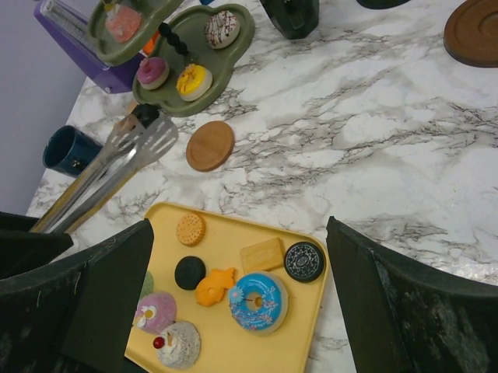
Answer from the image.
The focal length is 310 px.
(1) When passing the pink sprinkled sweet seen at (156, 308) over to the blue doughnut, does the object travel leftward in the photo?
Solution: no
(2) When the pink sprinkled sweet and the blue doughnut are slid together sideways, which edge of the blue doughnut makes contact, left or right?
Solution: left
